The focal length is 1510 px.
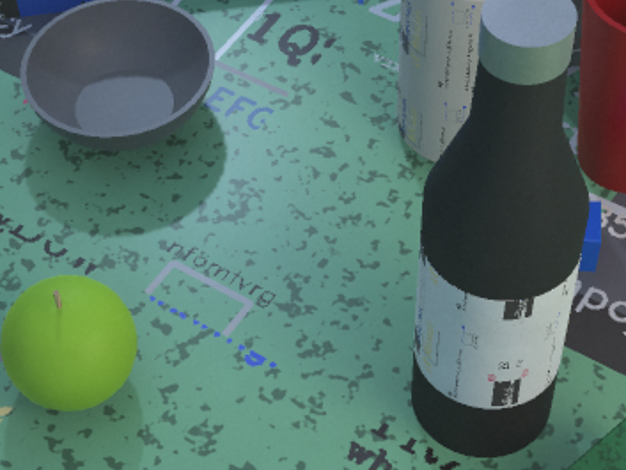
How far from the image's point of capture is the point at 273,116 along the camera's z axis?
0.78m

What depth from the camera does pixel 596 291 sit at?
0.71m

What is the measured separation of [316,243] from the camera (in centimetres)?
72.7

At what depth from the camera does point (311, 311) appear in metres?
0.70

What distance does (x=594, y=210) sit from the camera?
0.71m
